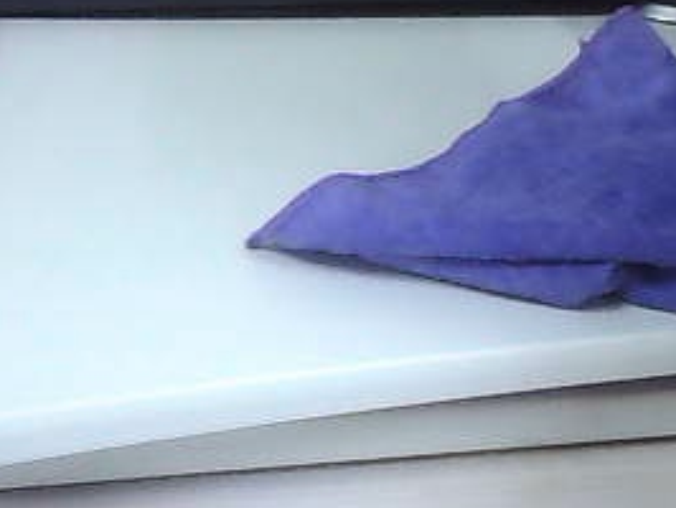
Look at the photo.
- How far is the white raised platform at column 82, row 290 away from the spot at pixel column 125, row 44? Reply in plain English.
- That's roughly 8.8 inches.
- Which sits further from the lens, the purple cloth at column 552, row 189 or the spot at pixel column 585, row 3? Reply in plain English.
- My answer is the spot at pixel column 585, row 3.
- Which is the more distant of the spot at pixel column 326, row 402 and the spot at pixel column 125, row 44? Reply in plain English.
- The spot at pixel column 125, row 44, it's more distant.
